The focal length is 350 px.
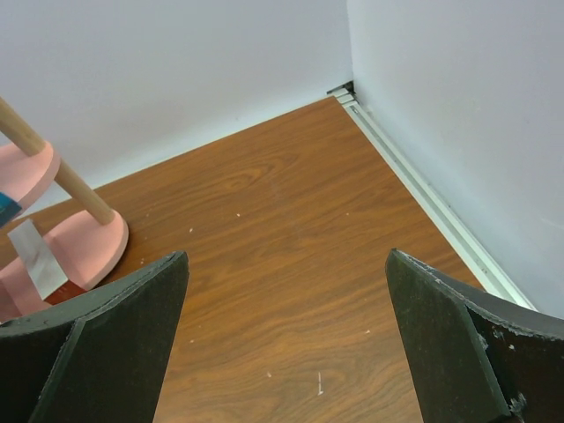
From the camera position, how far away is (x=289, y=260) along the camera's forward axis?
19.96 inches

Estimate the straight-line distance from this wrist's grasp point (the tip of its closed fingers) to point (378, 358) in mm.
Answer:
305

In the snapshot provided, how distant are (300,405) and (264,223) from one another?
0.895ft

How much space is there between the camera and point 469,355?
8.3 centimetres

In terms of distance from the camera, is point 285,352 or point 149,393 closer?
point 149,393

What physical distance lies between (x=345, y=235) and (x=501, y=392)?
44.3 cm

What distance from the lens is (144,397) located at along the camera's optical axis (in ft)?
0.351

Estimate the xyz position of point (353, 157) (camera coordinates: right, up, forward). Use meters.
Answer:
(0.114, 0.105, 0.612)

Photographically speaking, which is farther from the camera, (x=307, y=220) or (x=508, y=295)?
(x=307, y=220)

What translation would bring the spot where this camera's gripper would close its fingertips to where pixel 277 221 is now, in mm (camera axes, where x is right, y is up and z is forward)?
(-18, 10, 409)

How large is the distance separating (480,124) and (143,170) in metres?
0.628

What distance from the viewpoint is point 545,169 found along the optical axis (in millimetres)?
339

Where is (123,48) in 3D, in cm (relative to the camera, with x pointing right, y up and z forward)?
(-29.0, 29.5, 60.2)

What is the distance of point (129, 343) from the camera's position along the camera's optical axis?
0.097 metres

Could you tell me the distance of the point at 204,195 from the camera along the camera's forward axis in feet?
2.093

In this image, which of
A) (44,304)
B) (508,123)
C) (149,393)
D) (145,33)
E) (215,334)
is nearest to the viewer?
(149,393)

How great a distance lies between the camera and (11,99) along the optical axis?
23.88 inches

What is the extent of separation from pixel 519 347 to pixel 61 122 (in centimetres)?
79.1

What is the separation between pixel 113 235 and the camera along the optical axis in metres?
0.585

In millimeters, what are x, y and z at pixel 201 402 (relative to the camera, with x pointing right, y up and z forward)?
(-105, -221, 410)

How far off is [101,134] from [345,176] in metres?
0.499

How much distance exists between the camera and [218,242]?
1.834ft

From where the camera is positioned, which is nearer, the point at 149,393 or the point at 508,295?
the point at 149,393

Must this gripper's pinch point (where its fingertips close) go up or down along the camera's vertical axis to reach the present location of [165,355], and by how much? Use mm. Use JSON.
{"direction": "down", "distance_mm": 32}

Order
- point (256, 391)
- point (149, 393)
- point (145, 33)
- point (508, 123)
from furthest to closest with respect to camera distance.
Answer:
point (145, 33)
point (256, 391)
point (508, 123)
point (149, 393)

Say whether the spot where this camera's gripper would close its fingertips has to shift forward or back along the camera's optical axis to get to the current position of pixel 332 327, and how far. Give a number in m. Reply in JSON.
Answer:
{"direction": "forward", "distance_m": 0.282}

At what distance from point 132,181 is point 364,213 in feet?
1.586
